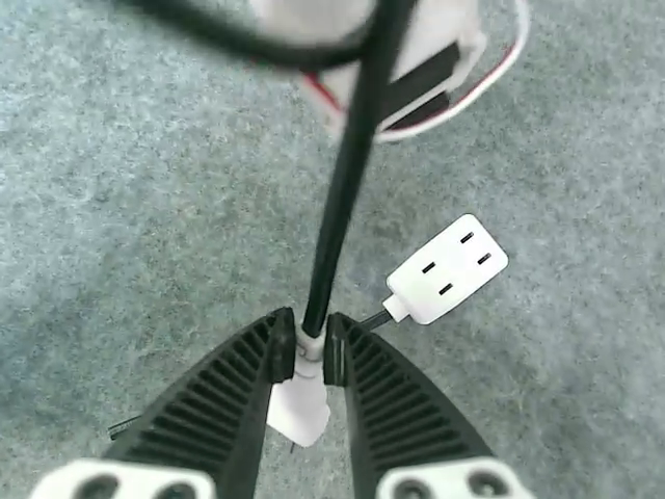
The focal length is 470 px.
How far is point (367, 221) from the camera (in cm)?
22.9
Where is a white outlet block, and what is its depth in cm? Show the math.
Location: (447, 270)
Edges: (391, 314), (490, 235)
Size in the image = √((490 − 391)² + (314 − 235)²) = 127 px
Real size ≈ 5.7 cm
Depth = focal length × real size ÷ size in the image = 470 × 5.7 ÷ 127 = 21.1 cm
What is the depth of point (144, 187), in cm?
22.5
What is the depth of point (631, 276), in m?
0.233
